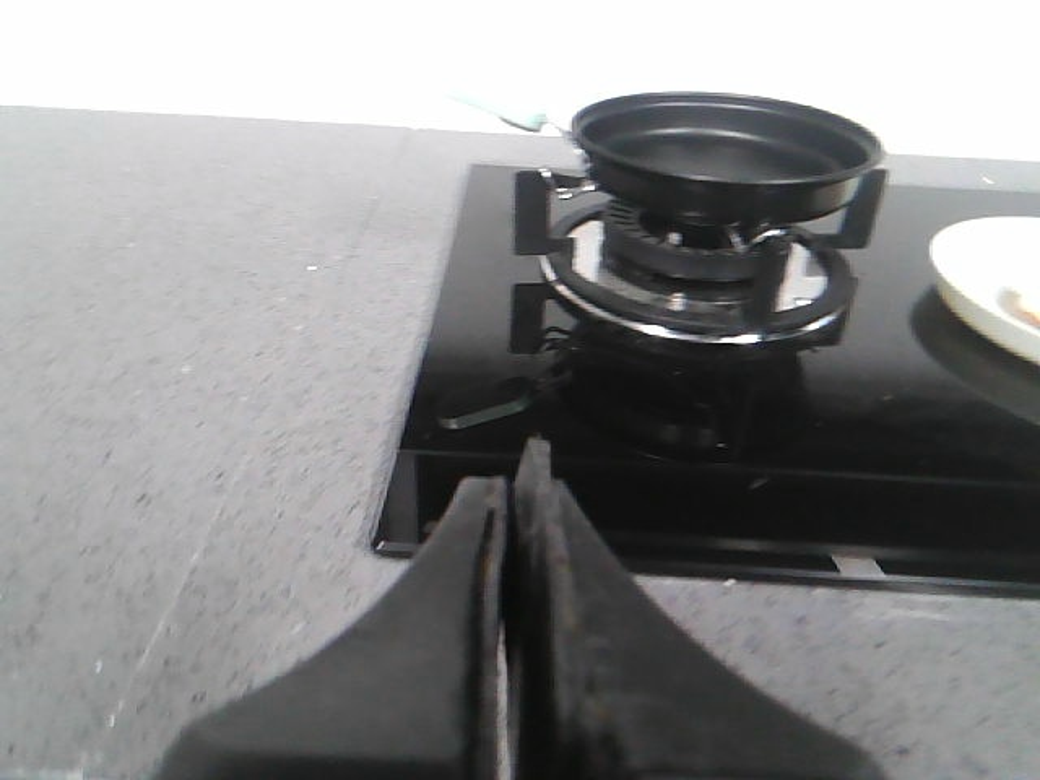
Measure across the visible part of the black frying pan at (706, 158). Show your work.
Physical size ≈ 13.8 cm
Edge pixels: (587, 153), (875, 165)
Size in the image = √((875 − 587)² + (165 − 153)²) = 288 px
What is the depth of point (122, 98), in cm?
72.1
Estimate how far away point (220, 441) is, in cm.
33.6
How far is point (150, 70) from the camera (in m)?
0.706
